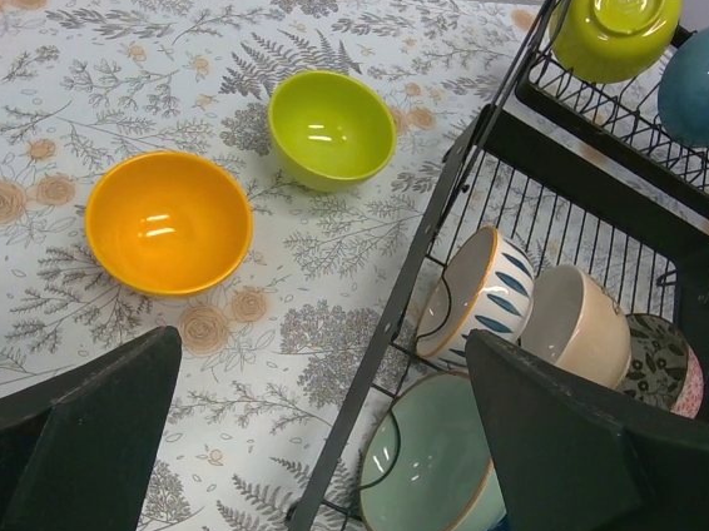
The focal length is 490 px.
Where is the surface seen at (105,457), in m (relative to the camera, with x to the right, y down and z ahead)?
(-0.052, 0.040, 0.097)

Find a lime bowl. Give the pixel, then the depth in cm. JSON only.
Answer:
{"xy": [332, 128], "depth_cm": 45.2}

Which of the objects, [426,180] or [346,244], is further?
[426,180]

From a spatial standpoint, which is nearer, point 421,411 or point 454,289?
point 421,411

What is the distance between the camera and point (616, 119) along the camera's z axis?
1.963ft

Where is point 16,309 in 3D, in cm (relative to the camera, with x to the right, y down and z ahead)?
(-23.8, 3.1, 33.0)

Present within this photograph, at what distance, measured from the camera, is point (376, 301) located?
1.398 ft

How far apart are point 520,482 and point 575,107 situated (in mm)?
596

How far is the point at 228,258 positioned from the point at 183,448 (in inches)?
5.40

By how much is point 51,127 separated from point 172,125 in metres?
0.096

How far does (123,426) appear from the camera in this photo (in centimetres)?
10.6

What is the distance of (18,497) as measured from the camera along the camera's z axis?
0.069 meters

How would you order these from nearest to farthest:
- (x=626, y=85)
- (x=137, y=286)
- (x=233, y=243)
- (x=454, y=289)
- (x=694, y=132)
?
1. (x=137, y=286)
2. (x=233, y=243)
3. (x=454, y=289)
4. (x=694, y=132)
5. (x=626, y=85)

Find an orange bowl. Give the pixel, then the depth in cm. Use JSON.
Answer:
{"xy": [168, 222], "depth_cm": 36.9}

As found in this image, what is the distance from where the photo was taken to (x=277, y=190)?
437mm

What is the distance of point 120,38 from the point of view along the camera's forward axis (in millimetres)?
447

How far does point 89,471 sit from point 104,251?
0.262 m

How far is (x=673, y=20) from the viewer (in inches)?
17.90

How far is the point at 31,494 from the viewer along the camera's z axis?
2.86 inches
